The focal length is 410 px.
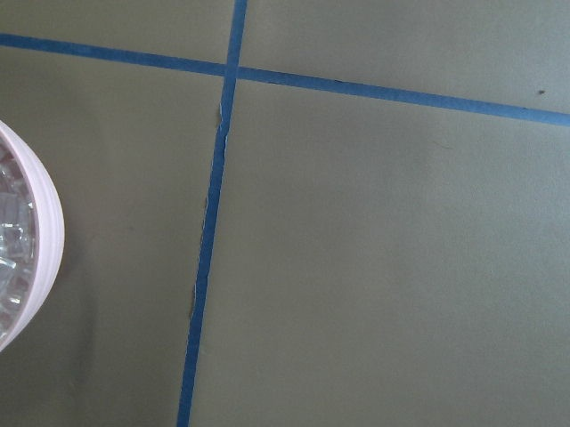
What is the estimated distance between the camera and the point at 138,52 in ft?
1.099

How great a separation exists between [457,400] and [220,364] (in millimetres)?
201

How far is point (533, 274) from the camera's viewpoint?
0.347m

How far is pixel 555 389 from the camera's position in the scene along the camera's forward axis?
34.8 cm

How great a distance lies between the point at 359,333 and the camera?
342mm

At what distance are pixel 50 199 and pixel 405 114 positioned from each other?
273mm

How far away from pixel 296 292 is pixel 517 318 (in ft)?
0.620

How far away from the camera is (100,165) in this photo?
1.096 feet

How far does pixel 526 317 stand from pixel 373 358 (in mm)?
135

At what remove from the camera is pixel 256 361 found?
1.113 ft

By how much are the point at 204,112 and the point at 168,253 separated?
0.392 feet

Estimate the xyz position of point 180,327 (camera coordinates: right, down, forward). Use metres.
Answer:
(-0.087, 0.095, 0.337)

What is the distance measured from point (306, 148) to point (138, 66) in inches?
6.00

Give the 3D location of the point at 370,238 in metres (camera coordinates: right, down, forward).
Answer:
(0.070, 0.022, 0.342)

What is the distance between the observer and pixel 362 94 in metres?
0.341

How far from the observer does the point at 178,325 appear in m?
0.337

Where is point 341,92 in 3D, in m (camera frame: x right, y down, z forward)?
(0.046, -0.099, 0.341)

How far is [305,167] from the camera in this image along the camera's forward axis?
34.0 centimetres
